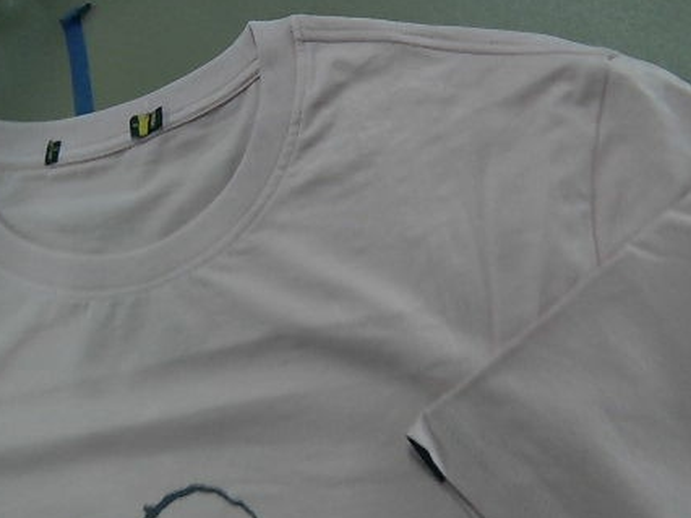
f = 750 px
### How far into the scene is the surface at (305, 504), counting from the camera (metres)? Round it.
0.27 metres

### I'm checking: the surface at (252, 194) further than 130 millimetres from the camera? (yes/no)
Yes

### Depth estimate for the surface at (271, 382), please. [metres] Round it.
0.29 metres

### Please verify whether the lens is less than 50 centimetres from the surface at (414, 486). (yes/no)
Yes

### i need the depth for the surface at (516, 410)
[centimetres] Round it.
25 centimetres

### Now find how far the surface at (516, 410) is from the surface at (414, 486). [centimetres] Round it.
4 centimetres

